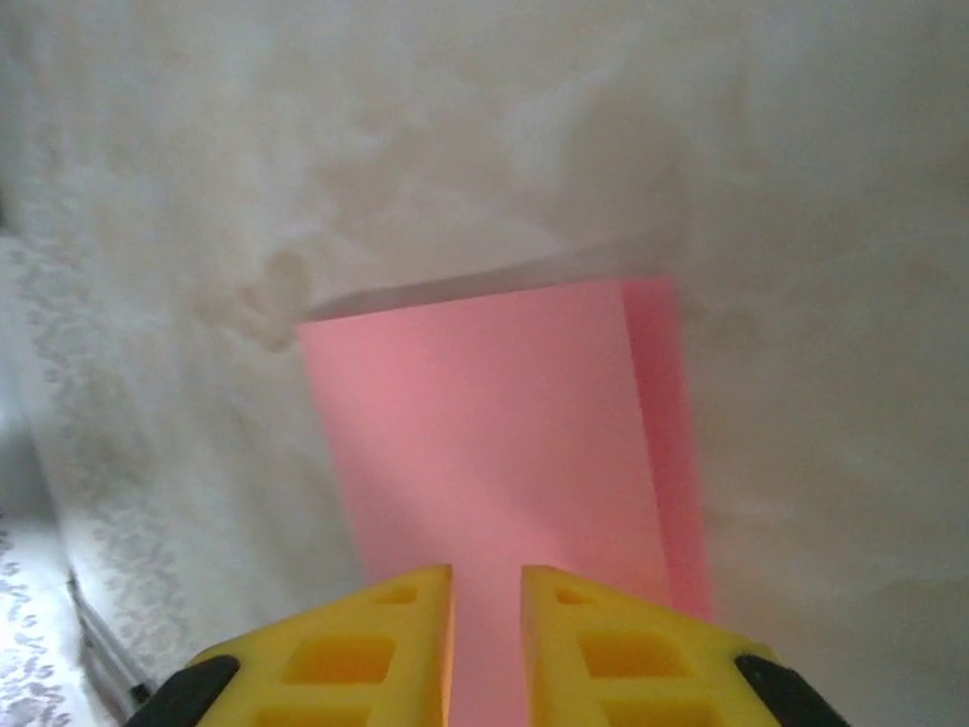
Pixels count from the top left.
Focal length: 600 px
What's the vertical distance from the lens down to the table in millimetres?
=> approximately 78 mm
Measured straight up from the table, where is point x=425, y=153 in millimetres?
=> approximately 0 mm
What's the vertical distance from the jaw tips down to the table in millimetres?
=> approximately 22 mm
